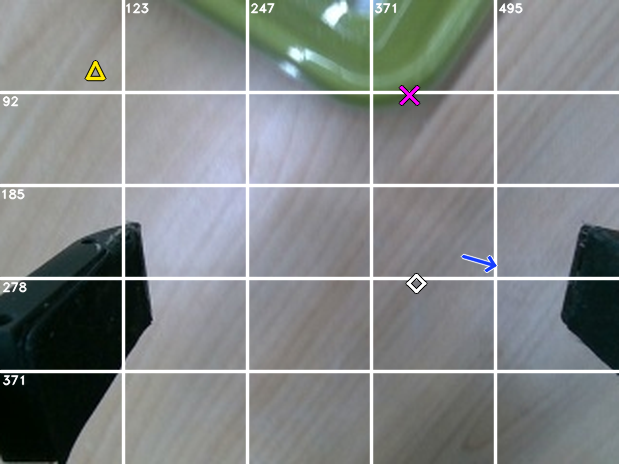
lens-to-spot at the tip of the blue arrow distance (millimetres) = 142
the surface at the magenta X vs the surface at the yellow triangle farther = surface at the yellow triangle
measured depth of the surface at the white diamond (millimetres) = 147
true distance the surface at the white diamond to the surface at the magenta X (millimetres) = 66
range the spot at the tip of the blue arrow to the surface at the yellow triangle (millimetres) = 154
